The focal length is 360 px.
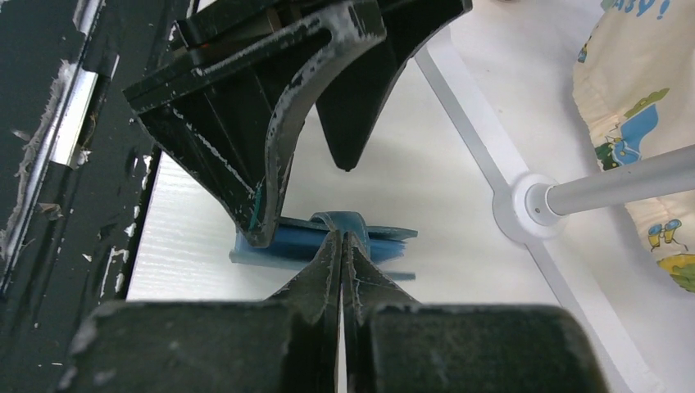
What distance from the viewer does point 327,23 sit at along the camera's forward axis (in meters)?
0.082

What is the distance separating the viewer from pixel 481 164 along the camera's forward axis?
1.026 feet

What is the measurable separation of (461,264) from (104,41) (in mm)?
320

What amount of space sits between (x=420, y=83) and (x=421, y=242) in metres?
0.144

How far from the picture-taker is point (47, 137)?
0.756 ft

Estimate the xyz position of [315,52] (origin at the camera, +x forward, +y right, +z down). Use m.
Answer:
(0.091, -0.008, -0.037)

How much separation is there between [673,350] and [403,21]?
0.387 m

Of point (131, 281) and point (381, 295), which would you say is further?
point (131, 281)

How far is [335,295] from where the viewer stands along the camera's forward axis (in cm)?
8.2

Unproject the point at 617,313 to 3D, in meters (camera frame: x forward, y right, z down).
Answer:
(0.319, 0.247, 0.106)

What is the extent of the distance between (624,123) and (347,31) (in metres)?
0.327

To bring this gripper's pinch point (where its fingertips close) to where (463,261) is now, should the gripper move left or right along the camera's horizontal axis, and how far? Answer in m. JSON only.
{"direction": "right", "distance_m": 0.098}

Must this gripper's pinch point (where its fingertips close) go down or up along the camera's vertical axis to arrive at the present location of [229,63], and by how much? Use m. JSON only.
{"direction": "up", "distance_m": 0.054}

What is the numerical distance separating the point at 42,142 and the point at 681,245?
0.481 m

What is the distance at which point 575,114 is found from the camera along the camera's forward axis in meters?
0.363

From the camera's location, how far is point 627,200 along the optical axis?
223 millimetres

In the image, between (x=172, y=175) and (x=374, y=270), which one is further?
(x=172, y=175)

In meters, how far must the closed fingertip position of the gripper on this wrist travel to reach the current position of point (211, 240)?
0.133

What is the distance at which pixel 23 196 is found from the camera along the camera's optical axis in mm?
219

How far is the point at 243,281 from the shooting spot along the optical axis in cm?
24.4

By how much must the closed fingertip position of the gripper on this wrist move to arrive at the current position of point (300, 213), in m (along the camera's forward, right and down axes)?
(0.116, -0.032, -0.005)

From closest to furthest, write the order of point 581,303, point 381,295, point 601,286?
1. point 381,295
2. point 581,303
3. point 601,286

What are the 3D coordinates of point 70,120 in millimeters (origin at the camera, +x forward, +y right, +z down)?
(237, -186, -52)

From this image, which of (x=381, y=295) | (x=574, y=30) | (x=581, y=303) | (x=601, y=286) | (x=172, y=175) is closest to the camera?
(x=381, y=295)

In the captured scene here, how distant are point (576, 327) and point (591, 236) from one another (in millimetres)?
367

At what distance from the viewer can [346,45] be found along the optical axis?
0.278ft

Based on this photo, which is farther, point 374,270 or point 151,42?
point 151,42
